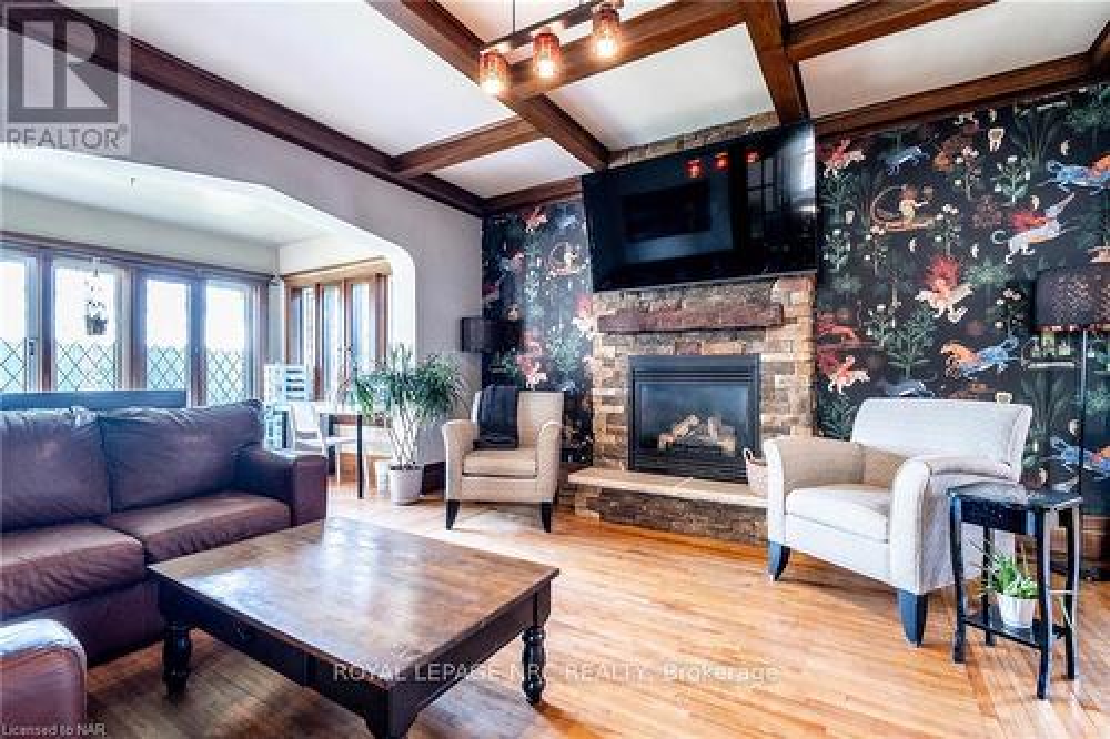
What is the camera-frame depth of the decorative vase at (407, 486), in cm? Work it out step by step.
Edges: (405, 466), (405, 505)
True span parallel to the image plane ≈ 30.1 cm
Apparent span = 505 − 466 = 39 px
Focal length ≈ 520 px
Depth = focal length × true span ÷ apparent span = 520 × 30.1 ÷ 39 = 401.3 cm
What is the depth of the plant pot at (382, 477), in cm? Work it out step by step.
Edges: (382, 459), (382, 495)
True span parallel to the image plane ≈ 30.6 cm
Apparent span = 495 − 459 = 36 px
Depth = focal length × true span ÷ apparent span = 520 × 30.6 ÷ 36 = 442.0 cm
